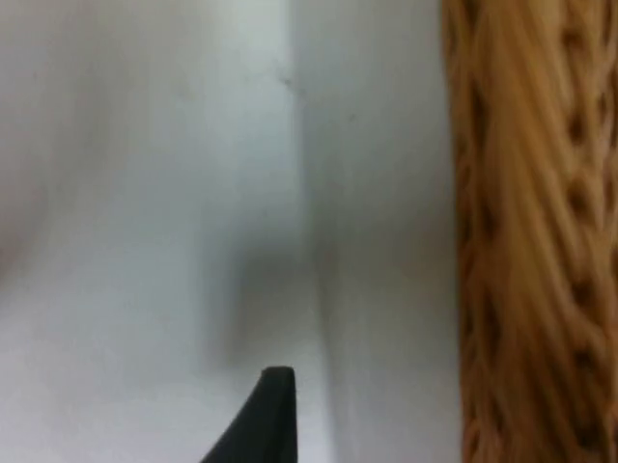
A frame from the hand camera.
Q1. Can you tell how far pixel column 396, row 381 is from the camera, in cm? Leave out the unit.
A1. 15.7

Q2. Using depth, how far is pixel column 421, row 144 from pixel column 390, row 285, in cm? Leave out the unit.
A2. 3.7

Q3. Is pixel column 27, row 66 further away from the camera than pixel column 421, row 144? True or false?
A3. false

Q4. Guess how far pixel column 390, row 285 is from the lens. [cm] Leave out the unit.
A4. 15.4

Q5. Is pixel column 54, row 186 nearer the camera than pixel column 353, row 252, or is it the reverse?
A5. pixel column 54, row 186

